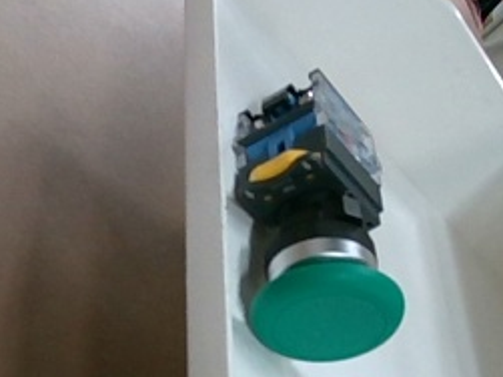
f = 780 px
Let's figure out how wide the green cap is. Report lengths in meters. Roughly is fine.
0.04 m
What distance is the green cap from the camera at? Report lengths in meters. Roughly is fine.
0.20 m
